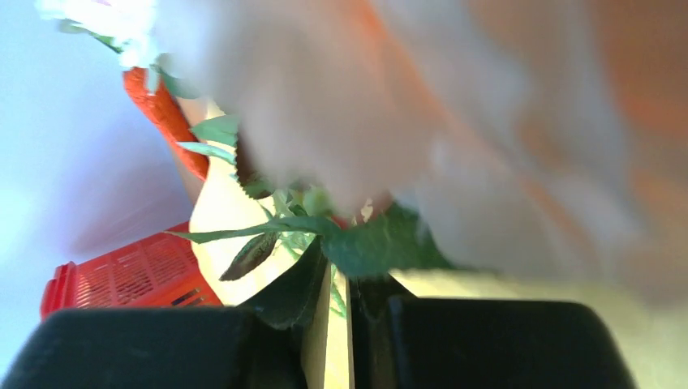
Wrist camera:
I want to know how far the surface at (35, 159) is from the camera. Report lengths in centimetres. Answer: 47.7
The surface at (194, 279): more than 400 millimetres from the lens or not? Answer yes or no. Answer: Yes.
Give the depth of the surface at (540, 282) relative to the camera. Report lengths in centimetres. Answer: 10.1
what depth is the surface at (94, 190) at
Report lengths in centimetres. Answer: 57.3
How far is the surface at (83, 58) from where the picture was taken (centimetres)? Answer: 43.0
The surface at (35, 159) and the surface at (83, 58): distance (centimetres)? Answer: 16.5
